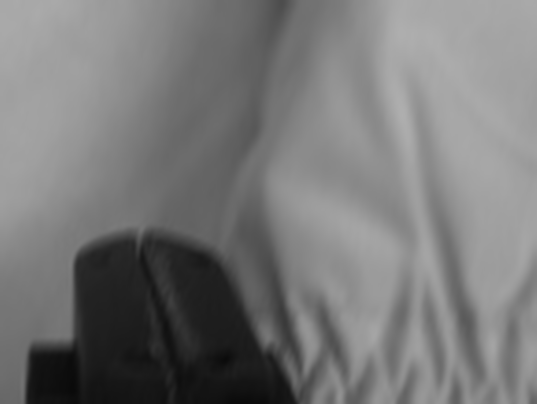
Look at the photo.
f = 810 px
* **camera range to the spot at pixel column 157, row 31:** 0.150 m
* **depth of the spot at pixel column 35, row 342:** 0.124 m
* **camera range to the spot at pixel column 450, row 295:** 0.140 m
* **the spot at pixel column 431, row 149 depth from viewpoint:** 0.147 m
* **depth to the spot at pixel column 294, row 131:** 0.144 m
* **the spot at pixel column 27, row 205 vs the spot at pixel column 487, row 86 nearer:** the spot at pixel column 27, row 205
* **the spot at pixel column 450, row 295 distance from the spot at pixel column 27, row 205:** 0.070 m
